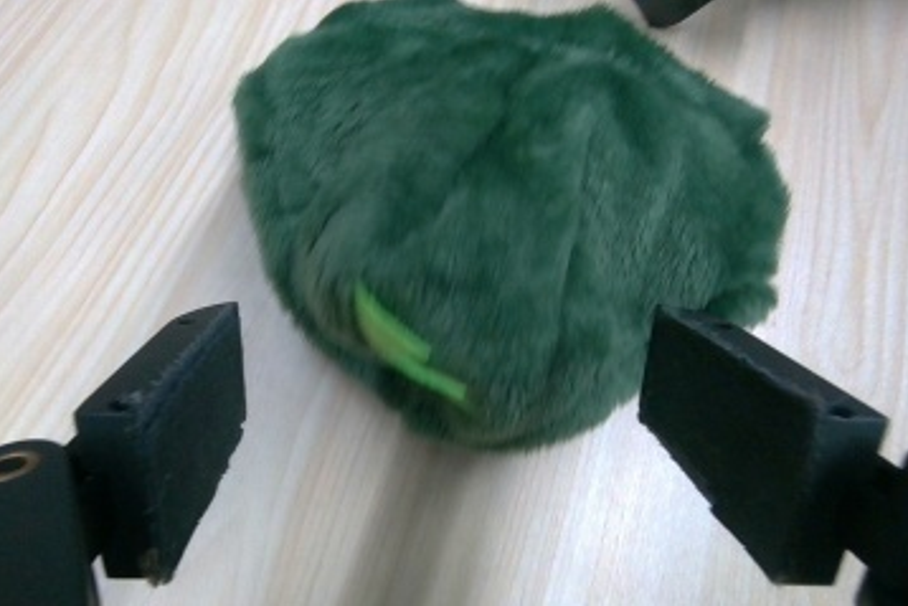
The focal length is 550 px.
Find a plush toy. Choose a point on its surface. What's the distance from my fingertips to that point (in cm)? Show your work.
Where the fingertips would meet: at (442, 338), depth ~ 11.4 cm
Plush toy: at (518, 214), depth ~ 11.0 cm
Forward = object depth - fingertip depth = 11.0 - 11.4 = -0.4 cm
Right of the fingertips ~ 1.5 cm
Down from the fingertips ~ -2.5 cm
Total distance = sqrt(forward**2 + right**2 + down**2) = sqrt((-0.4)**2 + 1.5**2 + (-2.5)**2) = 2.9 cm
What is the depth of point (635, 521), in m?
0.16
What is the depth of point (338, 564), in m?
0.16
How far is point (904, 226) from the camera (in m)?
0.20
